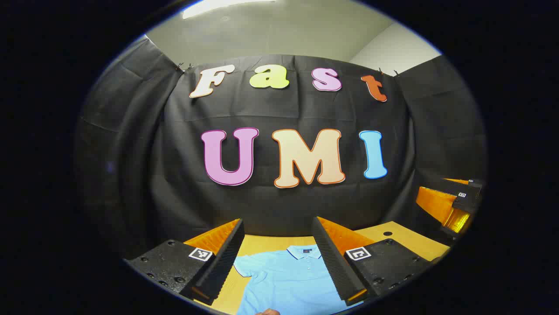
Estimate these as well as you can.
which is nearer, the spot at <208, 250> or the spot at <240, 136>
the spot at <208, 250>

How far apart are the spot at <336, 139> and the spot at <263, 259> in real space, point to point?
roughly 67 cm

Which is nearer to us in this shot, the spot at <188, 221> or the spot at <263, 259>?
the spot at <263, 259>

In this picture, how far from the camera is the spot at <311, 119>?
roughly 66 cm

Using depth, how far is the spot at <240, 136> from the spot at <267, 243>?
roughly 58 cm

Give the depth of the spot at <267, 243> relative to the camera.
roughly 54 cm

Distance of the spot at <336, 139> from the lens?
roughly 62 cm

